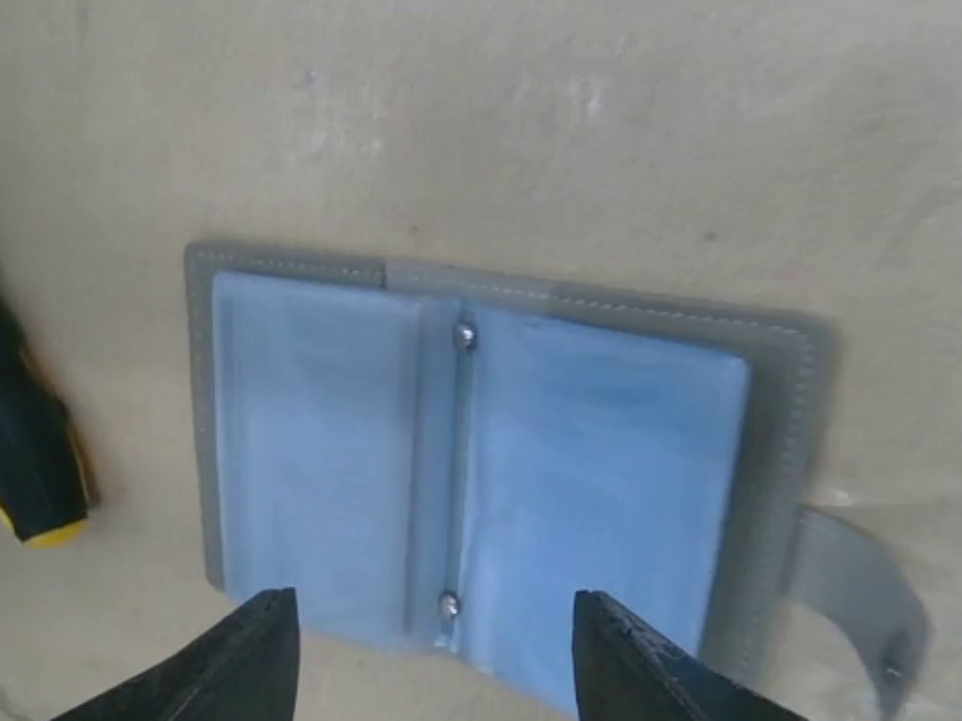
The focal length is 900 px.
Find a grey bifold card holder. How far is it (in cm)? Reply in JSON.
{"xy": [496, 441], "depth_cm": 21.1}
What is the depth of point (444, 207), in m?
0.208
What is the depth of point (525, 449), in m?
0.207
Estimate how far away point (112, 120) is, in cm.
24.0
